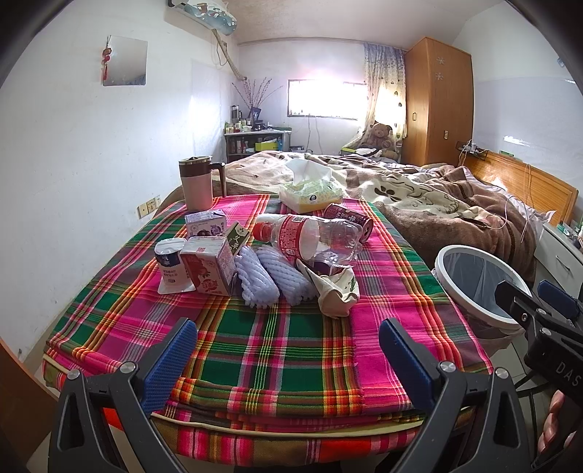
**Find a mug. Give the pixel, then the depth in mm.**
(196, 187), 499 millimeters

**Can you measure the spot at (147, 218) to the cup at (170, 263), in mm? Leave out the unit.**
1423

**Depth reading at the bottle at (309, 237), in mm? Leave out the unit.**
277

**Compute the norm of the vector from the spot at (239, 153) to the spot at (339, 441). Measure in mm. Leave out the unit.**
2723

**Is the spot at (302, 399) nearer to the point the photo was taken from than the spot at (273, 207)? Answer yes or no.**
yes

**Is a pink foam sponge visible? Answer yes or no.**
no

